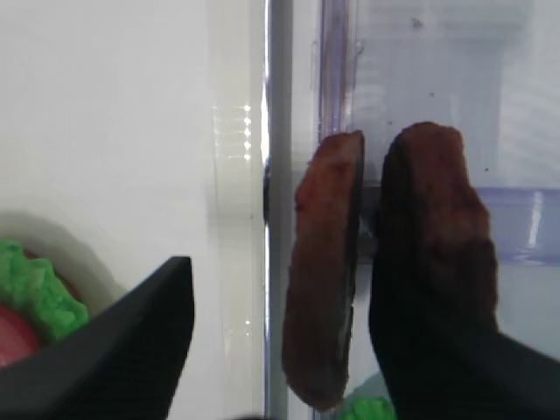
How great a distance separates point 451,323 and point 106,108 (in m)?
0.166

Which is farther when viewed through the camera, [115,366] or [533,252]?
[533,252]

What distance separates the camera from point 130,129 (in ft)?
0.627

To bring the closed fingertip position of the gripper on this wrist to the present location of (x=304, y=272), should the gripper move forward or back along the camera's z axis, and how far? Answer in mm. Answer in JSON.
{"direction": "back", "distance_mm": 19}

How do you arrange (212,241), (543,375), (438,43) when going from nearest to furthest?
1. (543,375)
2. (438,43)
3. (212,241)

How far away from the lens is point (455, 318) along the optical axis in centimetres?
8.4

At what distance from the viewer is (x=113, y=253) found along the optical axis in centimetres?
20.3

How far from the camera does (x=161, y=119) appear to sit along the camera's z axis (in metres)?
0.189

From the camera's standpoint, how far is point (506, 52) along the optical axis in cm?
17.8

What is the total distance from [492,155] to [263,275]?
4.52 inches

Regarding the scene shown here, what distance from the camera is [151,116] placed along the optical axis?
0.189 metres

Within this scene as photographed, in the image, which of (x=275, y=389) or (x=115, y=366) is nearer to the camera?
(x=115, y=366)

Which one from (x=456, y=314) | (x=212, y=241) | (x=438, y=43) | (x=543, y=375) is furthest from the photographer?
(x=212, y=241)

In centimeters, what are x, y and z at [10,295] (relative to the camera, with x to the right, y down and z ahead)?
(-11.7, 4.2, 18.5)

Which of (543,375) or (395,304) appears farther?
(395,304)

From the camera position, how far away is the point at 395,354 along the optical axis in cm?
9.5

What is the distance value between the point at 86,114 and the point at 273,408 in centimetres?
16.6

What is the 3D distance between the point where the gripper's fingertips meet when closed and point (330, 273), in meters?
0.024

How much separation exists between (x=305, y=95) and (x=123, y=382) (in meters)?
0.144

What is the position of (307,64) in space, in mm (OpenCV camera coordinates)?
(11, -57, 185)

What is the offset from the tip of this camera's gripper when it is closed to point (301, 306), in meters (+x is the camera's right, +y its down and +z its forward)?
(0.005, 0.002, -0.019)

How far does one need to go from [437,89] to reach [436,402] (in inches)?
5.59

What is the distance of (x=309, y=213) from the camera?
0.351ft

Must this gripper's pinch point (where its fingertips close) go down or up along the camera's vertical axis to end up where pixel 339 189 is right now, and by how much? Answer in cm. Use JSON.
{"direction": "up", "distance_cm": 2.7}

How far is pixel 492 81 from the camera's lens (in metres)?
0.180

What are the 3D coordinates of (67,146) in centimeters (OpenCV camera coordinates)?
(-9.7, -2.2, 19.4)

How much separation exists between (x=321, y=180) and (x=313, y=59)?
0.304ft
